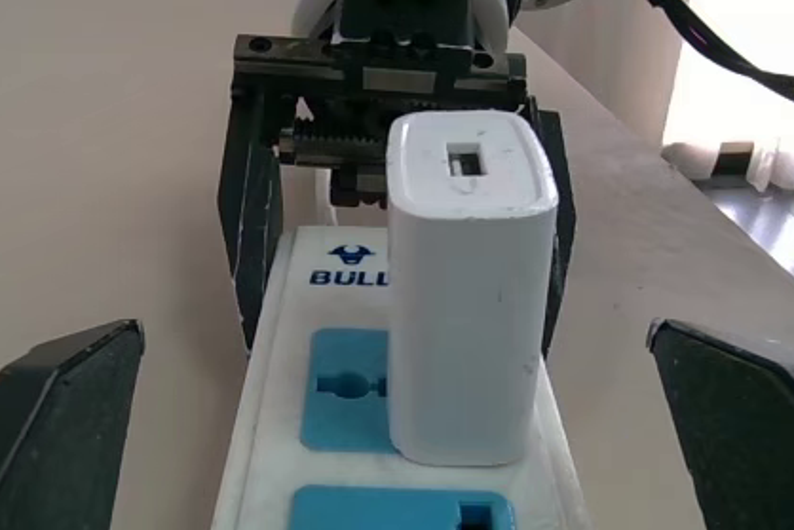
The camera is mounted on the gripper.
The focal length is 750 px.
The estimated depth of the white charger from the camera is 11.2 centimetres.
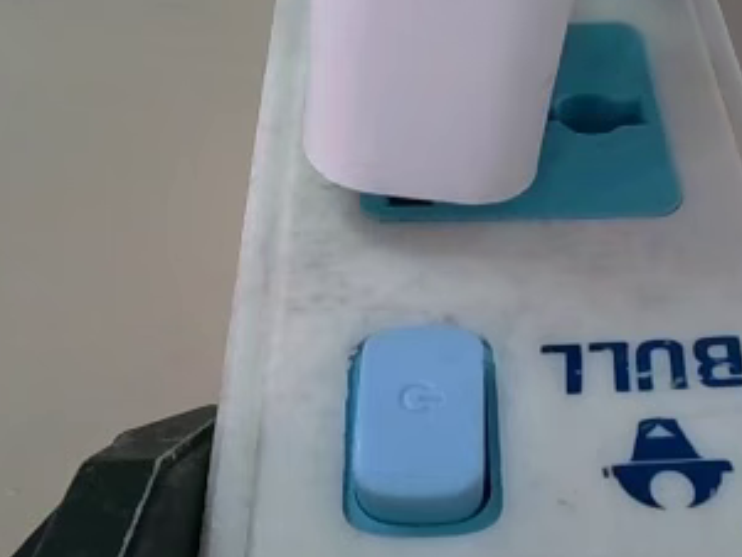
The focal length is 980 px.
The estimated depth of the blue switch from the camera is 8.0 centimetres.
